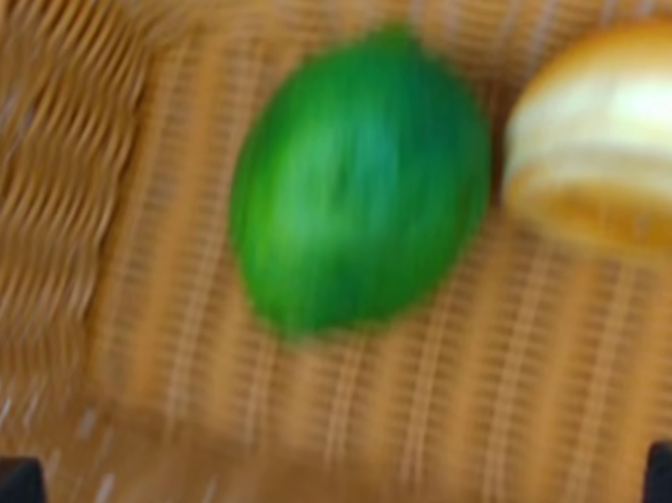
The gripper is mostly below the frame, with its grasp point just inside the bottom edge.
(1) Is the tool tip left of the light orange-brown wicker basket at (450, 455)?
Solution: Yes
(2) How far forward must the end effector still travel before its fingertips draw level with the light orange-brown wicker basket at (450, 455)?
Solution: Approx. 125 millimeters
